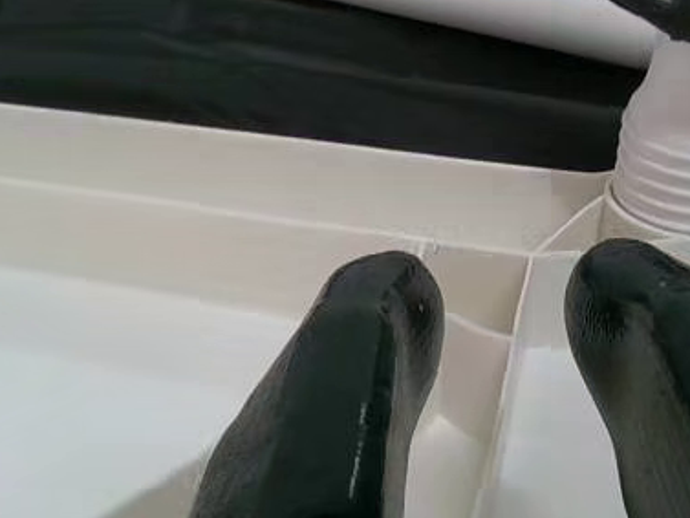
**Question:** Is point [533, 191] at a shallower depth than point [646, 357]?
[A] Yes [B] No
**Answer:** B

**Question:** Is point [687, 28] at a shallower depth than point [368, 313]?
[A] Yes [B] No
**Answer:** B

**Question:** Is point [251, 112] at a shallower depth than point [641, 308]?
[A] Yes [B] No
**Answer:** B

